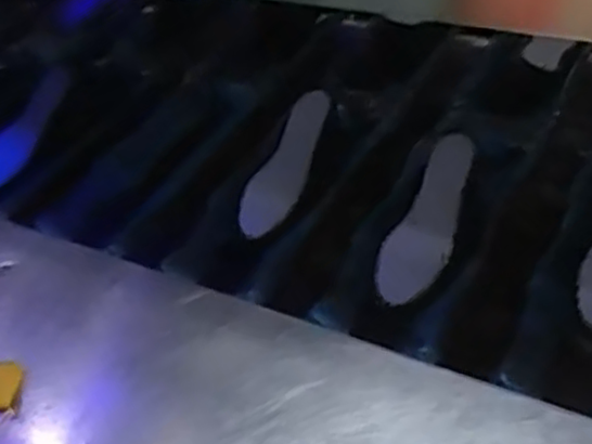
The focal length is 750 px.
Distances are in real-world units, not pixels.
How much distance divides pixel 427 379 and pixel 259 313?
0.574 ft

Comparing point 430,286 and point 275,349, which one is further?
point 430,286

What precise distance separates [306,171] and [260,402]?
0.331 metres

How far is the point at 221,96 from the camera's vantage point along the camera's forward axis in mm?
1110

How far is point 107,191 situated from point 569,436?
0.638 metres

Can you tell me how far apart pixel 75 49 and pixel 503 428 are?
96.3cm

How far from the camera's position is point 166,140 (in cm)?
105.4

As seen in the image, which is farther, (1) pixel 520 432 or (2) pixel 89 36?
(2) pixel 89 36

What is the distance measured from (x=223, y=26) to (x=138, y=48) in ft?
0.474

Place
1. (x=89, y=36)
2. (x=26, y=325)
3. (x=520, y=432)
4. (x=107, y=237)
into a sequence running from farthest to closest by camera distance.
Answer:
(x=89, y=36) > (x=107, y=237) > (x=26, y=325) > (x=520, y=432)

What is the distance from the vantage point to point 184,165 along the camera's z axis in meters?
1.014

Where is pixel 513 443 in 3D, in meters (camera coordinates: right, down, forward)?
(0.171, 0.175, 0.586)

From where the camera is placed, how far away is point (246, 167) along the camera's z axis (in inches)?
37.34

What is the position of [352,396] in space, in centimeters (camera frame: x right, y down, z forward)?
(4.9, 15.1, 63.8)

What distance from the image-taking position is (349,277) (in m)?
0.792

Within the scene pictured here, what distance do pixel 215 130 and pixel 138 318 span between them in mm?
400

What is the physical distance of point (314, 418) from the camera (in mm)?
624

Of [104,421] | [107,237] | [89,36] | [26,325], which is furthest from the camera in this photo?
[89,36]

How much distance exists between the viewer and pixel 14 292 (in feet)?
2.535

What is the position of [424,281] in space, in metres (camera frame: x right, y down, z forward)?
(0.132, 0.061, 0.769)

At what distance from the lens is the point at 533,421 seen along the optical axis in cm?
60.1

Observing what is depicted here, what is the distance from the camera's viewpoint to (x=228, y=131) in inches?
41.57

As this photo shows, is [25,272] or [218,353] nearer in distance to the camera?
[218,353]
